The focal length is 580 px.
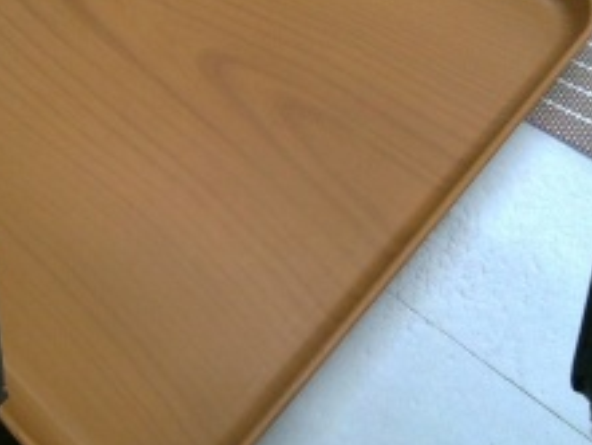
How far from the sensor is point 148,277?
18.7cm

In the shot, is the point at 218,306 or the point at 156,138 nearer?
the point at 218,306

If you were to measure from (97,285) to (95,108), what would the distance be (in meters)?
0.07

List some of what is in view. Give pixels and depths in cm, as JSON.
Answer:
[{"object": "tray", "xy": [202, 121], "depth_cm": 21.9}]

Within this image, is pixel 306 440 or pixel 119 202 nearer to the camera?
pixel 306 440

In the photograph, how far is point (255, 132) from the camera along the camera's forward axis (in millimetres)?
217

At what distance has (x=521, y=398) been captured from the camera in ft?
0.59

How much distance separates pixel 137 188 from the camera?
20.3 centimetres

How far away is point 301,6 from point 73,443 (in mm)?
190

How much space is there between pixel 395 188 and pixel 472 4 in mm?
98

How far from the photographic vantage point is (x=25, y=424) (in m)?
0.16

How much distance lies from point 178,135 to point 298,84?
2.02 inches

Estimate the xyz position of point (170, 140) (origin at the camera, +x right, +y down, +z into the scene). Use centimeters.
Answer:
(-4.7, -3.0, 21.4)

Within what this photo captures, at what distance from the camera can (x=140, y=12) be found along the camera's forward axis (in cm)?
24.7

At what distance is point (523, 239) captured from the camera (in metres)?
0.20

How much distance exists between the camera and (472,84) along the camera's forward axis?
0.759ft

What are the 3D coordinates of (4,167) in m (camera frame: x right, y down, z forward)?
(-0.108, -0.021, 0.206)

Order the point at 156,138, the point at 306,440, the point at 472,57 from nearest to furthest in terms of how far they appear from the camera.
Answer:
the point at 306,440
the point at 156,138
the point at 472,57
